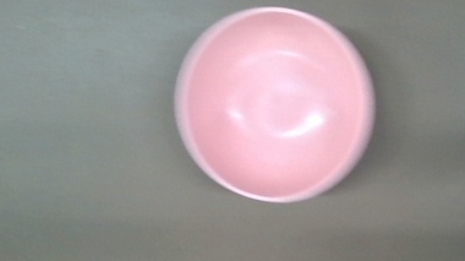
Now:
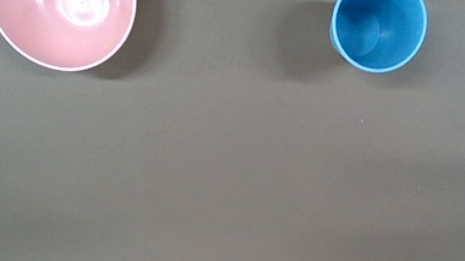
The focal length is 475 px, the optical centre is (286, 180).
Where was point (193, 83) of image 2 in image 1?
[419, 198]
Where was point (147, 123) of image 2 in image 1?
[357, 246]
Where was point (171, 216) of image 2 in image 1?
out of view
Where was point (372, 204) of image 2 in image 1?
out of view
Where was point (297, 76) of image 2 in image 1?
out of view
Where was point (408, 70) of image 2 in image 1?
out of view
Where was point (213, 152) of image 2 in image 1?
out of view
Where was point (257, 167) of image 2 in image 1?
out of view
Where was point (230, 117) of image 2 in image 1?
out of view
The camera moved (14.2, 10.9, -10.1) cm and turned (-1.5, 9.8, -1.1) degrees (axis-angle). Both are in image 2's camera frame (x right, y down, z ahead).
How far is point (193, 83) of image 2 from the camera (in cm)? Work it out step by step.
In image 1: (419, 198)
Lens distortion: small
Corrected for the turn = (419, 198) rotated by (1.5, -9.8, 1.1) degrees = (334, 187)
Shift in x = 334 − 193 = 141 px
Pixels from centre = 334 − 286 = 48 px
Depth = (focal length × move right − pixels from centre × move ahead) / shift = (475 × 14.2 − 48 × (-10.1)) / 141 = (6745 − (-484.8)) / 141 = 7229.8 / 141 = 51.3 cm
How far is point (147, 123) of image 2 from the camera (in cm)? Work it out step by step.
In image 1: (357, 246)
Lens distortion: small
Corrected for the turn = (357, 246) rotated by (1.5, -9.8, 1.1) degrees = (274, 233)
Shift in x = 274 − 147 = 127 px
Pixels from centre = 274 − 286 = -12 px
Depth = (focal length × move right − pixels from centre × move ahead) / shift = (475 × 14.2 − (-12) × (-10.1)) / 127 = (6745 − 121.2) / 127 = 6623.8 / 127 = 52.2 cm
